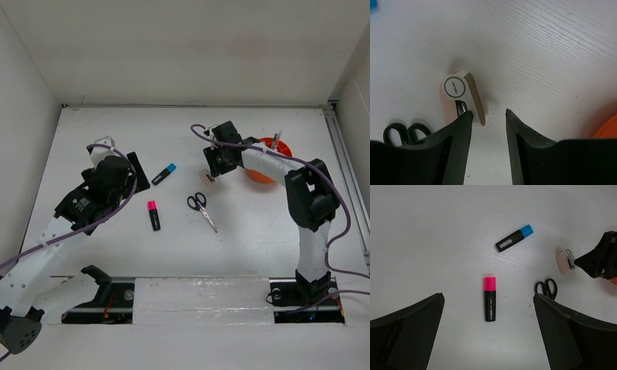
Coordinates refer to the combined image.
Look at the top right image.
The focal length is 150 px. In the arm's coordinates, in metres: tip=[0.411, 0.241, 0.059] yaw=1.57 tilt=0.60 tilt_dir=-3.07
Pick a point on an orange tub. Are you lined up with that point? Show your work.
Orange tub: at (609, 129)
Going straight down, the gripper lands at: (491, 103)
Gap right in the image ~ 0.118 m
Gap up in the image ~ -0.016 m
Image right, in the arm's axes = (cos(yaw), sin(yaw)) = (cos(1.57), sin(1.57)) = (0.001, 1.000)
Image up, in the arm's axes = (-sin(yaw), cos(yaw)) = (-1.000, 0.001)
Move = gap right * image right + gap up * image up = 0.118 * (0.001, 1.000) + (-0.016) * (-1.000, 0.001) = (0.016, 0.118) m
Target = tip + move = (0.411, 0.241) + (0.016, 0.118) = (0.427, 0.359) m
Distance to move = sqrt(0.016**2 + 0.118**2) = 0.119 m
Lined up (within 0.02 m)? 0.119 >= 0.02, so no
